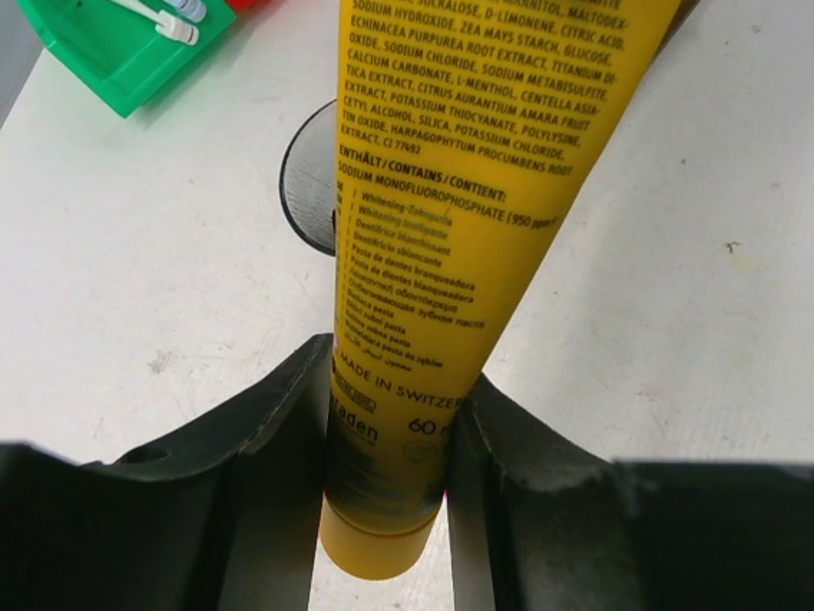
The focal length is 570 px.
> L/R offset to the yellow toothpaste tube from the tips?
Just about 1.6 centimeters to the right.
